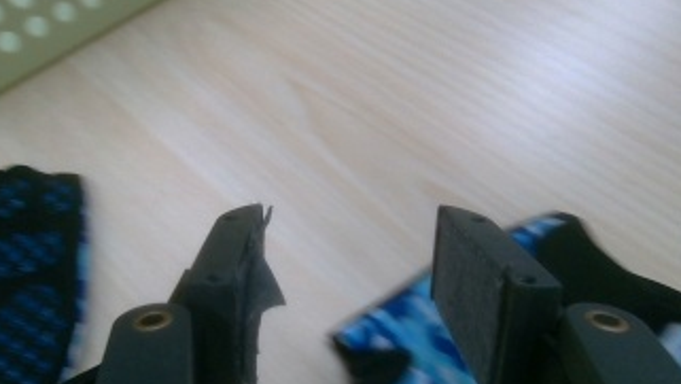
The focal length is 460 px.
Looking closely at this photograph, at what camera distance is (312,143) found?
214 millimetres

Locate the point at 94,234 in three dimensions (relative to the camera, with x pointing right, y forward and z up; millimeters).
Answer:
(-100, 179, -17)

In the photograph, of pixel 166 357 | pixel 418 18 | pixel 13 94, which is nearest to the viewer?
pixel 166 357

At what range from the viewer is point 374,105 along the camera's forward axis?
0.230 metres

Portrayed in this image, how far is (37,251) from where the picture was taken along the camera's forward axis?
0.160 meters

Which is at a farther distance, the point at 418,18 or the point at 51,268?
the point at 418,18

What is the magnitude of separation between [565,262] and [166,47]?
21.5 cm

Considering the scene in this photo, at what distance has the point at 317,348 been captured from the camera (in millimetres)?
163

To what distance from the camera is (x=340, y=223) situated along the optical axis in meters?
0.192

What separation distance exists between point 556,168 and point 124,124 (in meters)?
0.202

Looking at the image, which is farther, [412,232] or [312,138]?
[312,138]

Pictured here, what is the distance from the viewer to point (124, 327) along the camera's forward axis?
0.209 ft

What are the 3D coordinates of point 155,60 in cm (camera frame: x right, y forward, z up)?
(-9.6, 23.5, 6.8)

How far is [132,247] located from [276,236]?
0.058m

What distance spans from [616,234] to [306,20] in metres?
0.187

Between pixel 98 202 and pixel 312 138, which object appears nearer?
pixel 98 202

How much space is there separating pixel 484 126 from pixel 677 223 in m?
0.091

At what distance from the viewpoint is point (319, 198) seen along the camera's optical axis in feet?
0.651

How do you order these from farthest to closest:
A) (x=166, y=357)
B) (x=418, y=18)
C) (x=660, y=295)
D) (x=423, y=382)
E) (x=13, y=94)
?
(x=418, y=18), (x=13, y=94), (x=660, y=295), (x=423, y=382), (x=166, y=357)

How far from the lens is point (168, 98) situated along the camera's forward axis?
0.222m

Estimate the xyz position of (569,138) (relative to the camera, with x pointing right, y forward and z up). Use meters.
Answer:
(0.109, 0.229, 0.025)

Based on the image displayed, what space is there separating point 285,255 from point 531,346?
4.75 inches

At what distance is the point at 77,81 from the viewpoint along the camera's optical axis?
223 millimetres
